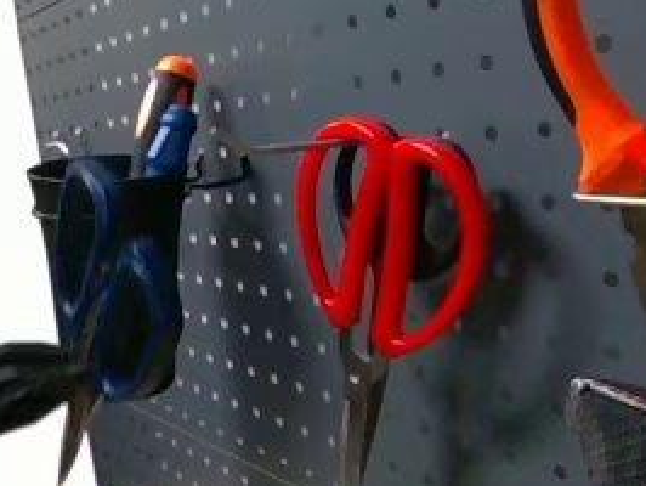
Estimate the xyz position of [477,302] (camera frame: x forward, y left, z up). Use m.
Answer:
(0.365, -0.055, -0.022)

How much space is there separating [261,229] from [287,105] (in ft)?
0.227

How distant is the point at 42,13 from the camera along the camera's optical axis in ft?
2.222

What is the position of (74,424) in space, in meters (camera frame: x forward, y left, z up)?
(0.404, 0.108, -0.078)

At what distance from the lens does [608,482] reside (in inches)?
4.04

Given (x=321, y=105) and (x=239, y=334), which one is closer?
(x=321, y=105)

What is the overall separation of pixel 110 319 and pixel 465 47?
0.229 meters

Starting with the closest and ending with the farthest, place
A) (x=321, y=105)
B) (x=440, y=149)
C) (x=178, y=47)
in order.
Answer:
(x=440, y=149) < (x=321, y=105) < (x=178, y=47)

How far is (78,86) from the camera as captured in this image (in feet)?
2.126

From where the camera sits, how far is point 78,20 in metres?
0.624

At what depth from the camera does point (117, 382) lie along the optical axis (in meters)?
0.501

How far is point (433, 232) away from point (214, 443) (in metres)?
0.281

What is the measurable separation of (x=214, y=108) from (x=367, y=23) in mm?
130

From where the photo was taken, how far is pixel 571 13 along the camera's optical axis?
27.2cm

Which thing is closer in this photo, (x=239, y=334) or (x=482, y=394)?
(x=482, y=394)

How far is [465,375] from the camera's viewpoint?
1.241 feet

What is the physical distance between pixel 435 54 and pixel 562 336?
109 millimetres

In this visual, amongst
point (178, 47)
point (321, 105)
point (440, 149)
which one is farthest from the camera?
point (178, 47)

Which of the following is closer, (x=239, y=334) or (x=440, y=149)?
(x=440, y=149)

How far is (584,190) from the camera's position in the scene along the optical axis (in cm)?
28.0

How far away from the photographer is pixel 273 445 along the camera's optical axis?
52.8 cm

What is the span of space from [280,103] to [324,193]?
0.048m

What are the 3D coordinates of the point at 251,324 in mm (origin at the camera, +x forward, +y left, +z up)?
(518, 39, -44)
